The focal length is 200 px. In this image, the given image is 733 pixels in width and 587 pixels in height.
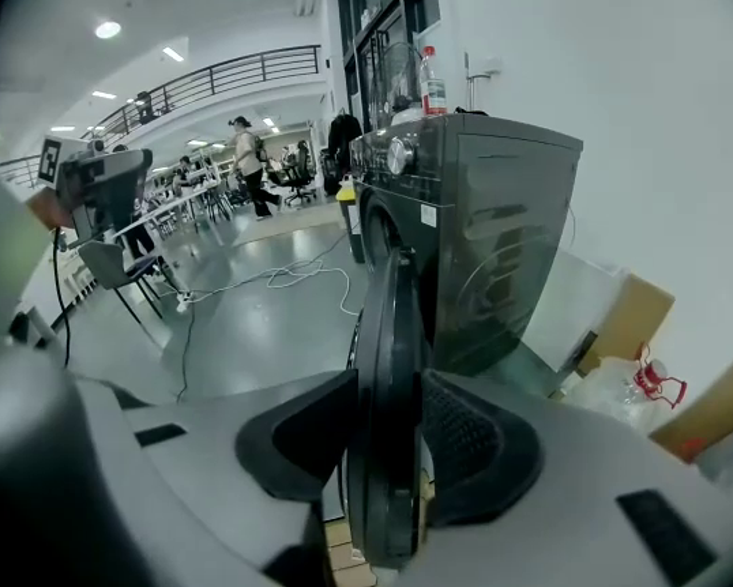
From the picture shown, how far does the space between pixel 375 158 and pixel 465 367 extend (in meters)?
0.68

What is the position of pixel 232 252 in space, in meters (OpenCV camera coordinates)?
(-1.621, -0.459, 2.261)

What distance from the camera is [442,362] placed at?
55.5 centimetres

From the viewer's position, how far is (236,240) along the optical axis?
2597 mm

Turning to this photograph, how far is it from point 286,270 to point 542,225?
175.1 centimetres

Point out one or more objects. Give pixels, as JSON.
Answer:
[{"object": "door", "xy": [391, 298]}]

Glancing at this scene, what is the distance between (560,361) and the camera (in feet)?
1.96

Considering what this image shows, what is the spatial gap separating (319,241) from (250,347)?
52.68 inches

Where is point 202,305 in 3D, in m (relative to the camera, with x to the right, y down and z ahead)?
(-1.324, 0.121, 1.466)

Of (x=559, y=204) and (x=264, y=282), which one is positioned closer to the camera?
(x=559, y=204)

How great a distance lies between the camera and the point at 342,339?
3.552 ft

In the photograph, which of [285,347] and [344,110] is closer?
[285,347]

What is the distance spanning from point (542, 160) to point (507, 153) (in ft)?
0.42

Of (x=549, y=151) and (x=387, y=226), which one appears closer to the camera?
(x=549, y=151)

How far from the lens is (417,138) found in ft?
0.85

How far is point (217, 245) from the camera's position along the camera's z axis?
2.55 m

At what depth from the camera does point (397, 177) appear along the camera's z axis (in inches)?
14.08

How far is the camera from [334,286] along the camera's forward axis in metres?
1.45
